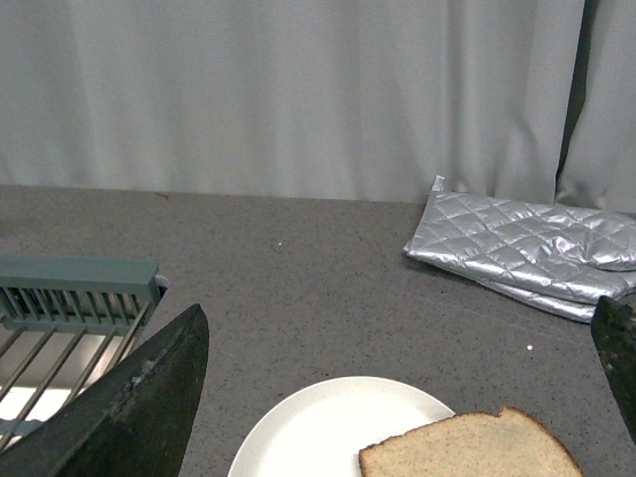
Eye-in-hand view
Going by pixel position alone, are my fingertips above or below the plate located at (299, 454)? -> Above
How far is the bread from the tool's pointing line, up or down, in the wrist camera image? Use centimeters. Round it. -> 23 cm down
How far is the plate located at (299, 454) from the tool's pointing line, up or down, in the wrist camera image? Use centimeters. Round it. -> 25 cm down
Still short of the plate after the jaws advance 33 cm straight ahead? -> Nope
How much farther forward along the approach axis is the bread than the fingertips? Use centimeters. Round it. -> 12 cm
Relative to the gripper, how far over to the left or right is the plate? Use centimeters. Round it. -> 5 cm to the left
